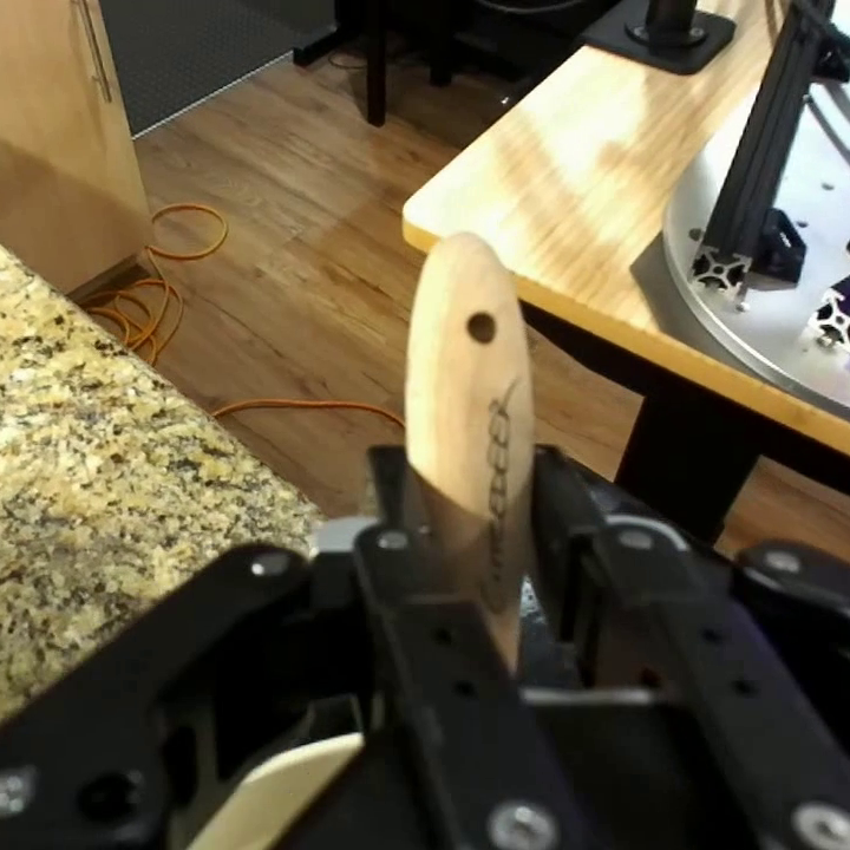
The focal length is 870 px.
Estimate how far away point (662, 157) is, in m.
0.526
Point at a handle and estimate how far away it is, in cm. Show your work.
Position in the image: (469, 391)
Edges: (408, 452), (533, 451)
Span in pixels = √((533 − 408)² + (452 − 451)²) = 125 px
True span ≈ 2.2 cm
Distance = focal length × true span / span in pixels = 870 × 2.2 / 125 = 15.3 cm
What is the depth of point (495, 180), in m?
0.522
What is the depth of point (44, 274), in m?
1.601
